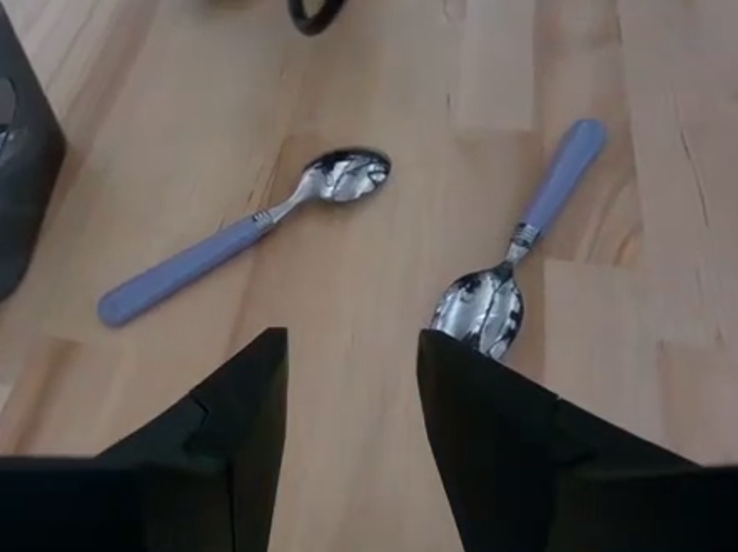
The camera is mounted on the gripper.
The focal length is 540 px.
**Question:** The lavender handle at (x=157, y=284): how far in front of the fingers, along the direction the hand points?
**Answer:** 145 mm

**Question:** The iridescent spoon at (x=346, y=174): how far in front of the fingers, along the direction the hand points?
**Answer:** 186 mm

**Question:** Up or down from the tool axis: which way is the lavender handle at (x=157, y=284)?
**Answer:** down

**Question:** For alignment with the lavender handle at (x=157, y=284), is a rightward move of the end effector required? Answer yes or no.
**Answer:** no

